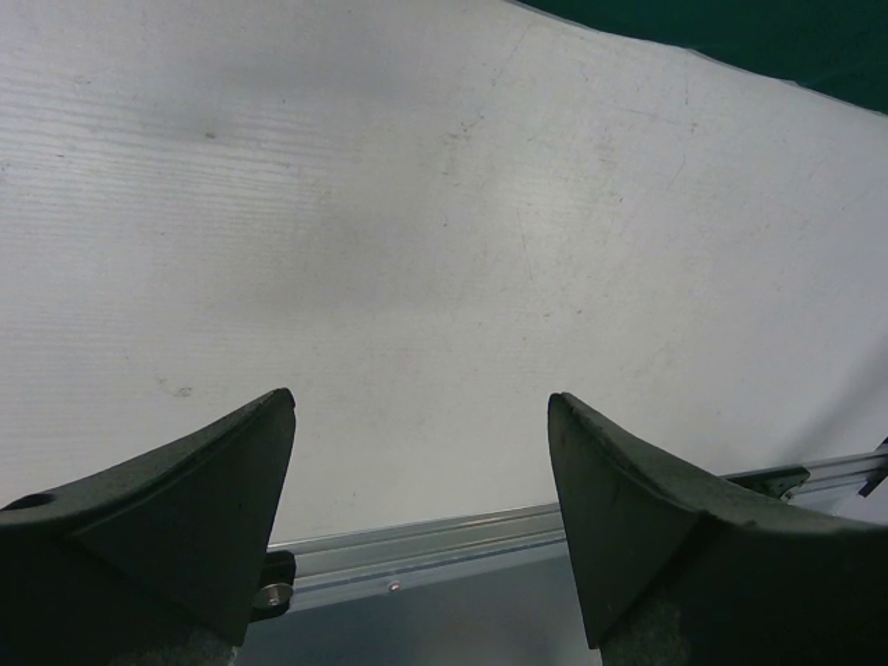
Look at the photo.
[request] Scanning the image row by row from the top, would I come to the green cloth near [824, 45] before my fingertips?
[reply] Yes.
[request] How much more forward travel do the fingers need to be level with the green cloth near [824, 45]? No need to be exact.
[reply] Around 19 cm forward.
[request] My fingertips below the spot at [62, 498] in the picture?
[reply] No.
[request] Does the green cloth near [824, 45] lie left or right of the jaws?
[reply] Confirmed: right.
